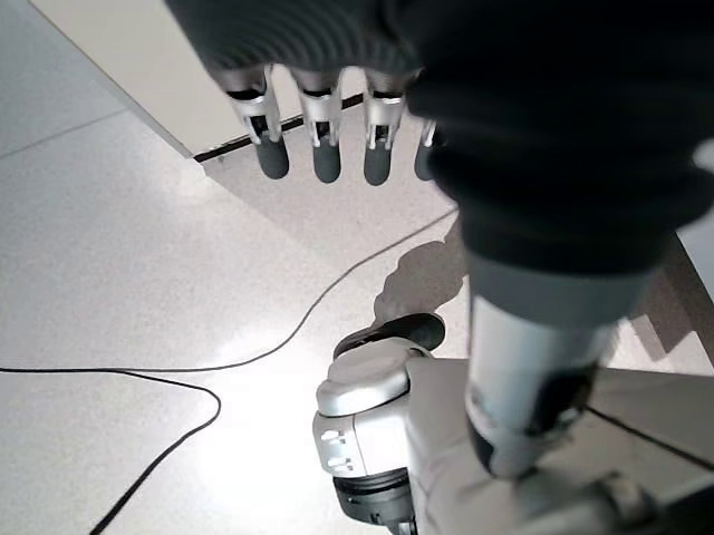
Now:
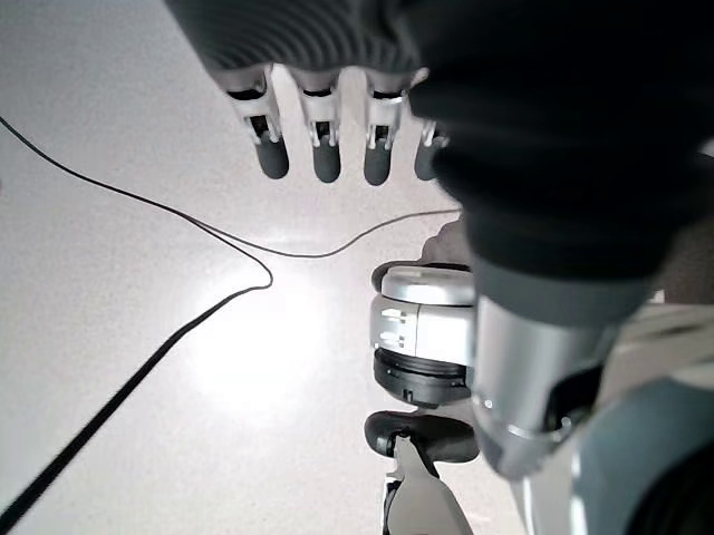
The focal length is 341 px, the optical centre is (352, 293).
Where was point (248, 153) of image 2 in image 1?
[170, 286]
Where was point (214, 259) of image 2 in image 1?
[167, 404]
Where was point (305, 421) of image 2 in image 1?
out of view
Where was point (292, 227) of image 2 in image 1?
[238, 341]
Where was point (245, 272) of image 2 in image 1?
[204, 405]
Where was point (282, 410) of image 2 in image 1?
out of view
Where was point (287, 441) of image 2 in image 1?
out of view
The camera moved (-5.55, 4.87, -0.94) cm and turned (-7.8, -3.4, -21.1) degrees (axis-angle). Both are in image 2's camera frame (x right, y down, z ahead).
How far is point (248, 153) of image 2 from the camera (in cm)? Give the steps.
In image 1: (170, 286)
Lens distortion: small
Corrected for the turn = (170, 286) rotated by (7.8, 3.4, 21.1) degrees = (214, 179)
Shift in x = 214 - 248 = -34 px
Pixels from centre = 214 - 352 = -138 px
Depth = (focal length * move right - pixels from centre * move ahead) / shift = (341 * (-5.55) - (-138) * (-0.94)) / (-34) = (-1892.55 - 129.72) / (-34) = -2022.27 / (-34) = 59.5 cm
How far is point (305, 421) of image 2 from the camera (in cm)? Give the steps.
In image 1: out of view, so can't triangulate
Depth by eye ≈ 56.7 cm
